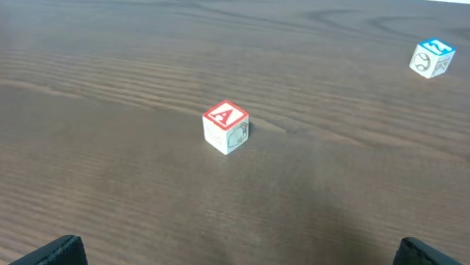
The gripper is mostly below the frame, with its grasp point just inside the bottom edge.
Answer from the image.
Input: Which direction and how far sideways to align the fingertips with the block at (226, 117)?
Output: 0.9 centimetres left
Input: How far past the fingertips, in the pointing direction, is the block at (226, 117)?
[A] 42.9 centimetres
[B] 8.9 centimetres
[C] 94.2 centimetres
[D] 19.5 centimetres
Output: [D] 19.5 centimetres
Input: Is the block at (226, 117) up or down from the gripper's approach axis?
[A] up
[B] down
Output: [B] down
